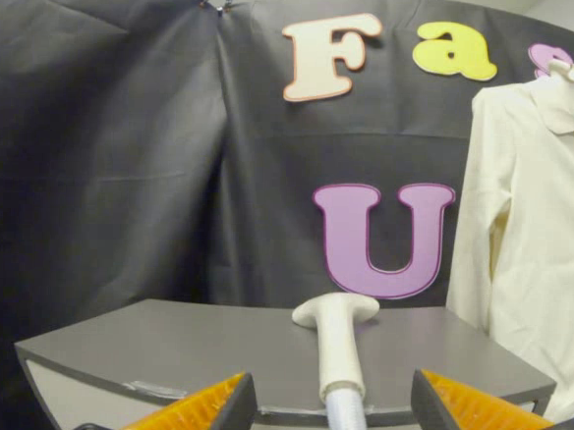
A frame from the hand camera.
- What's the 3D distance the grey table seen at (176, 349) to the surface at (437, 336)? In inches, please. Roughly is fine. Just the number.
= 12
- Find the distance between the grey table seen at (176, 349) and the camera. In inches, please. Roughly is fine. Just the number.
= 12
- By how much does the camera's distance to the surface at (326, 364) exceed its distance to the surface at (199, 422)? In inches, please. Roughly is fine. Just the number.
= 4
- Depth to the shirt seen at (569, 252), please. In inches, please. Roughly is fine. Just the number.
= 11
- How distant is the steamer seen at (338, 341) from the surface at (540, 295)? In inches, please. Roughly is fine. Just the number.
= 10
